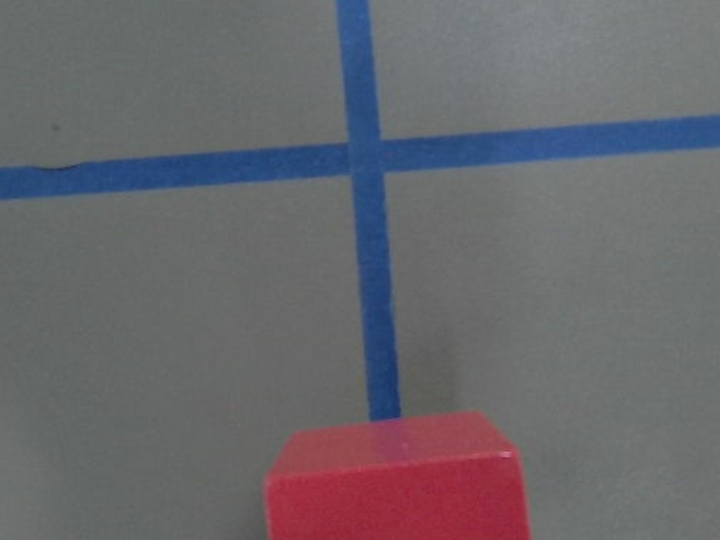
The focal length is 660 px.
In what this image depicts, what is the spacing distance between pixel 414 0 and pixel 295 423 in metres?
0.134

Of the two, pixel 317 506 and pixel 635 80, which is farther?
pixel 635 80

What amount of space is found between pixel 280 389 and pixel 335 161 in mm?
72

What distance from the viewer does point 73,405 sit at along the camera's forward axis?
0.202m

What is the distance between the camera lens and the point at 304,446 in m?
0.155

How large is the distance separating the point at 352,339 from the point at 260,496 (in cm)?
5.6

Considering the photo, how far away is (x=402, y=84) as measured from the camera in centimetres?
20.0

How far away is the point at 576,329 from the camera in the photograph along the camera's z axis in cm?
19.9

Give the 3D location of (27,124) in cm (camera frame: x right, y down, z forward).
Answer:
(-10.3, -4.5, 20.3)

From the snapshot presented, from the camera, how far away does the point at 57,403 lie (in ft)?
0.665

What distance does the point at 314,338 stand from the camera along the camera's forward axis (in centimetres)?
20.1

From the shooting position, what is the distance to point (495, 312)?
0.199 meters

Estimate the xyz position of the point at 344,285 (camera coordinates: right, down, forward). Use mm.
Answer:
(-5, 5, 200)

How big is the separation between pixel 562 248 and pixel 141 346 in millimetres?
132

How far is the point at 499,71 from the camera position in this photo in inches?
7.86

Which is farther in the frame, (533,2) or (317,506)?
(533,2)

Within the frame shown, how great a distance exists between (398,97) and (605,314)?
0.297 ft

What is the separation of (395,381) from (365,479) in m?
0.071

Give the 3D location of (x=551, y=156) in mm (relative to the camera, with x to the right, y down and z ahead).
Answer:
(58, -34, 199)

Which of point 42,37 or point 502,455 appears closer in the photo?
point 502,455

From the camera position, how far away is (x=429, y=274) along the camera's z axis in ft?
0.656
